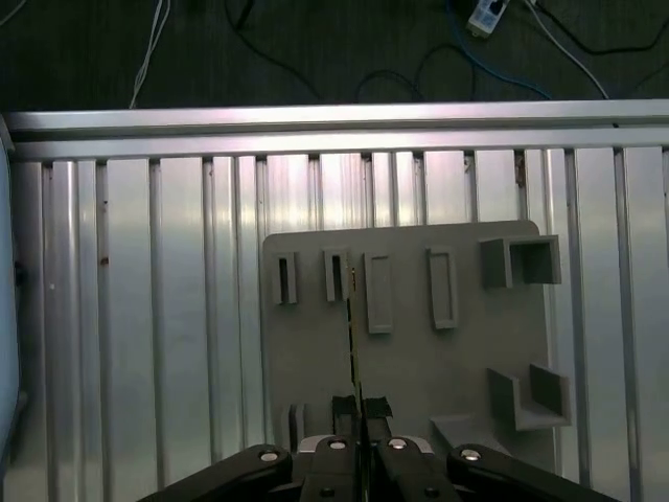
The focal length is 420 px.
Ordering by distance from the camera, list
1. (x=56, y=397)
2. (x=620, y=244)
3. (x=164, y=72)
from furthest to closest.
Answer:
(x=164, y=72) → (x=620, y=244) → (x=56, y=397)

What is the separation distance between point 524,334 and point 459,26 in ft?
3.805

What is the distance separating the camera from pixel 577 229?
1.048 feet

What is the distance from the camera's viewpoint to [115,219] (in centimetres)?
30.6

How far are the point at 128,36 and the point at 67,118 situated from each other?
3.495ft

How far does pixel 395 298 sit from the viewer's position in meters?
0.302

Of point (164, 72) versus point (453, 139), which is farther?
point (164, 72)

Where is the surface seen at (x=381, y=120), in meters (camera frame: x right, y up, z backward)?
(0.037, 0.103, -0.314)

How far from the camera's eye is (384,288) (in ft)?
0.966

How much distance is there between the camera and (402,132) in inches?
12.47

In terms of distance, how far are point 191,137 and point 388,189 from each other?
0.502 ft

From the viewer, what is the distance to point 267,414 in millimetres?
304

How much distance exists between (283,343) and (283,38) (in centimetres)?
110.4

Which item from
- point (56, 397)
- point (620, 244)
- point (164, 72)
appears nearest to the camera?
point (56, 397)

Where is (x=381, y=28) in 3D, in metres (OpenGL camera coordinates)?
(0.138, 0.653, -1.175)

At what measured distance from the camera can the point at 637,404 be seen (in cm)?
31.5

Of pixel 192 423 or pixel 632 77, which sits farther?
pixel 632 77

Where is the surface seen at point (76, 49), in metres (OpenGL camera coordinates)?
(-0.719, 0.583, -1.149)

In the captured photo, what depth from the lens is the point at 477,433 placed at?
28.0cm

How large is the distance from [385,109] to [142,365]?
26.3cm

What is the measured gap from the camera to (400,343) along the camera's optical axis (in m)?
0.302

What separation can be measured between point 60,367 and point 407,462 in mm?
295

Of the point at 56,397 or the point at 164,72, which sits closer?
the point at 56,397
